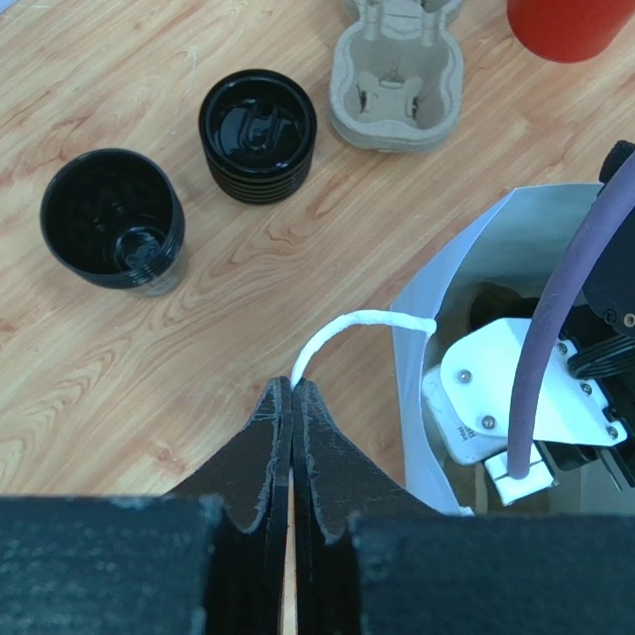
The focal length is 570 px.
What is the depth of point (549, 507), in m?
0.427
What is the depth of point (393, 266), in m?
0.495
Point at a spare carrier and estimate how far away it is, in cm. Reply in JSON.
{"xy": [399, 66], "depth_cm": 48.9}
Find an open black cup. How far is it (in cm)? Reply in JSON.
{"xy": [114, 219], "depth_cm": 44.2}
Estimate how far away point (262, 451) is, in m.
0.094
